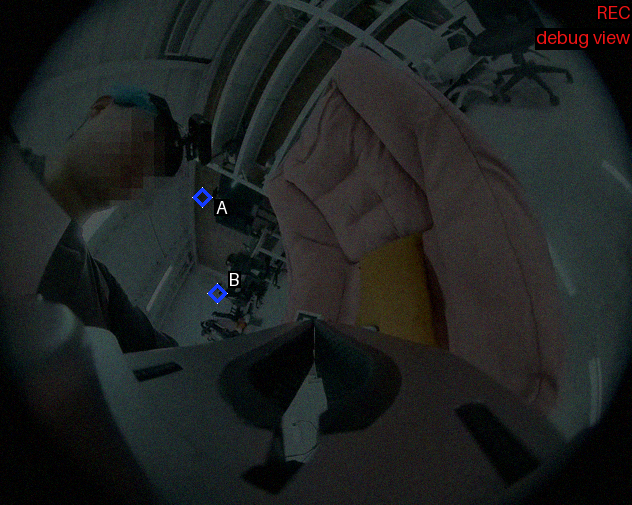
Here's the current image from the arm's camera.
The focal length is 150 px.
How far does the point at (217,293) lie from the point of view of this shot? Close to 472.6 centimeters.
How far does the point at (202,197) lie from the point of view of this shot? 279.7 centimeters or so.
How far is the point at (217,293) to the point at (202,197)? 350.6 centimeters or so.
